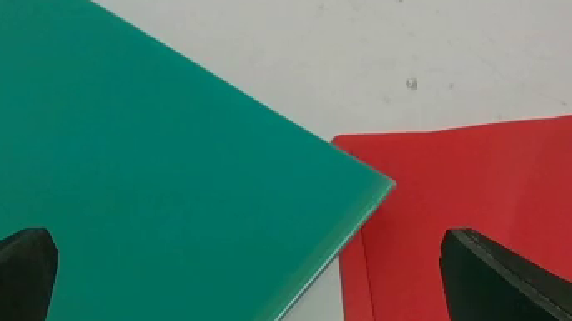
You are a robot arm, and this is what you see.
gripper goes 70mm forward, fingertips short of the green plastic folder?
yep
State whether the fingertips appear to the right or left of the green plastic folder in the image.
right
